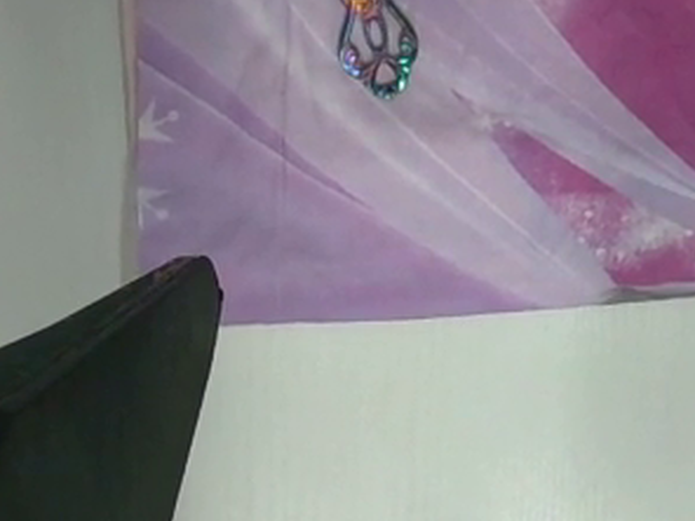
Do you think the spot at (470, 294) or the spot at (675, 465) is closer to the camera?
the spot at (470, 294)
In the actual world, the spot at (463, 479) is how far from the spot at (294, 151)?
about 15.1 cm
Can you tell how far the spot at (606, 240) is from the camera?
about 32.6 cm
